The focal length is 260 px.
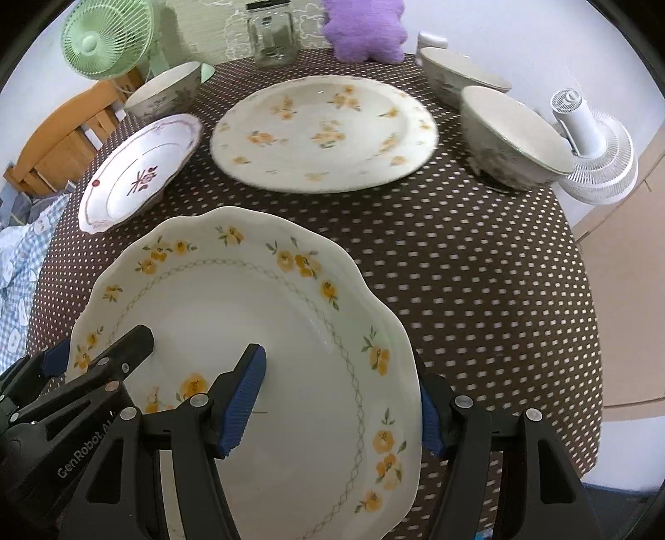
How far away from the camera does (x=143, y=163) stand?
0.737ft

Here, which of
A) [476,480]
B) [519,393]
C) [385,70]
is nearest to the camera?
[476,480]

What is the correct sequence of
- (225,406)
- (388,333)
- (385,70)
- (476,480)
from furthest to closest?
(385,70)
(388,333)
(225,406)
(476,480)

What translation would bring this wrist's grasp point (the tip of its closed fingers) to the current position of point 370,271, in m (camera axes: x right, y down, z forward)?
(0.026, -0.045, 0.044)

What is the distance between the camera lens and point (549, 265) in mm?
172

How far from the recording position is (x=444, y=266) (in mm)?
174

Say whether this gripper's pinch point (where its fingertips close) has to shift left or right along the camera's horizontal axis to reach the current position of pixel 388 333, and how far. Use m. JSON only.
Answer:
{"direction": "right", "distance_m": 0.020}

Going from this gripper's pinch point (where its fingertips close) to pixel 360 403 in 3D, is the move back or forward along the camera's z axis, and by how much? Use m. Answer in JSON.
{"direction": "back", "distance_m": 0.026}

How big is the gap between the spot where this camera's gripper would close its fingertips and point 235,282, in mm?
65

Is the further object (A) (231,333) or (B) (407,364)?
(A) (231,333)

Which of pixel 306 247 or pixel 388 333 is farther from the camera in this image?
pixel 306 247

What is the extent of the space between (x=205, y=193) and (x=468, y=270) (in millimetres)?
232

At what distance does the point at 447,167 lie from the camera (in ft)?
0.691

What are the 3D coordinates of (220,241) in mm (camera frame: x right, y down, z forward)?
(-60, -24, 130)

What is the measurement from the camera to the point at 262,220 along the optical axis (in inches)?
4.69

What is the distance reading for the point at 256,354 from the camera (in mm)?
107

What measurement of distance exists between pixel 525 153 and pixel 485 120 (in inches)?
1.52

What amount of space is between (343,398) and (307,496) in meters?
0.059

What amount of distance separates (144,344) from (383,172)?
18.7 cm

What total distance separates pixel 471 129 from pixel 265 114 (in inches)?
7.88

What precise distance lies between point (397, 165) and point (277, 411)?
0.566 ft

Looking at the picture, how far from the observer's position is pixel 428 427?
0.072m

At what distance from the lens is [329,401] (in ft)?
0.361

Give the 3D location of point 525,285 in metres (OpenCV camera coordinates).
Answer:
(0.159, 0.001, 0.166)

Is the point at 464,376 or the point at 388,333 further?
the point at 464,376

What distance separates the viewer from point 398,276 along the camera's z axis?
171mm

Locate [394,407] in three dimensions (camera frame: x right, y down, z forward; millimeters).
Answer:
(24, 46, 86)
